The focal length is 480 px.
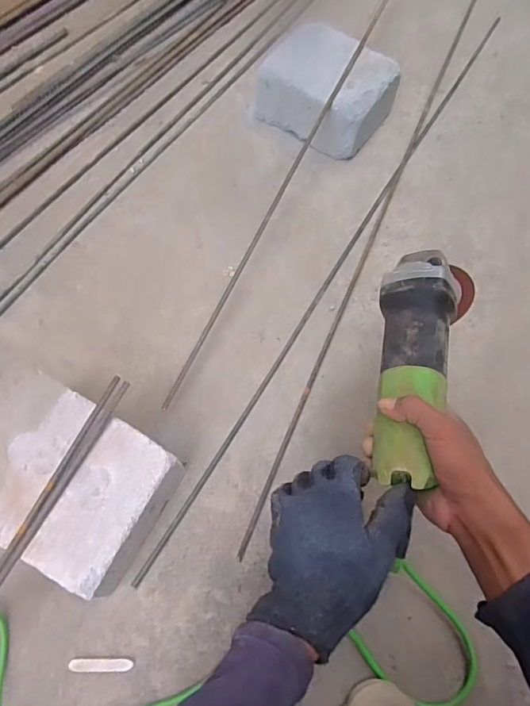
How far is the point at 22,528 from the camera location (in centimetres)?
47.0

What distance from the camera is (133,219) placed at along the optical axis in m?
0.760

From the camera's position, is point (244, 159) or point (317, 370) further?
point (244, 159)

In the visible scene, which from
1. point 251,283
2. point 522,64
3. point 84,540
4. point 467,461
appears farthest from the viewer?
point 522,64

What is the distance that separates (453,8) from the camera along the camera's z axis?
107.4cm

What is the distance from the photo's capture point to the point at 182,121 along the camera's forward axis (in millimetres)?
869

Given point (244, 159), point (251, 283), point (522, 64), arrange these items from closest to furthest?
point (251, 283) → point (244, 159) → point (522, 64)

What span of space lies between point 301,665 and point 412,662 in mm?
283

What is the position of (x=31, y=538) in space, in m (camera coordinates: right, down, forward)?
(-0.230, 0.182, 0.469)

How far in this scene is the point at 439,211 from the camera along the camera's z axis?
2.620ft

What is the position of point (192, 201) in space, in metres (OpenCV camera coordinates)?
(-0.118, -0.248, 0.776)

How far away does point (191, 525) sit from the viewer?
574 mm

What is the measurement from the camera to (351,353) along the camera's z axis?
2.212ft

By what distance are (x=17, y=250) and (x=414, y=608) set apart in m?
0.738

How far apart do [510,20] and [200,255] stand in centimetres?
94.7

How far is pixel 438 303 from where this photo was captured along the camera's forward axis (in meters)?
0.460

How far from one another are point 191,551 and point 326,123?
0.687m

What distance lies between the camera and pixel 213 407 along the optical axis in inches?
25.03

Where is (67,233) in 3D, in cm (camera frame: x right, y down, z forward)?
(-31.5, -19.0, 75.7)

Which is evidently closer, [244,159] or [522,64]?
[244,159]

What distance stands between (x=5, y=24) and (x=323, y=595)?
1.204 m

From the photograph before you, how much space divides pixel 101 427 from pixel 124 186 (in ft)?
1.533

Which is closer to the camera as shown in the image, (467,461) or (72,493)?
(467,461)
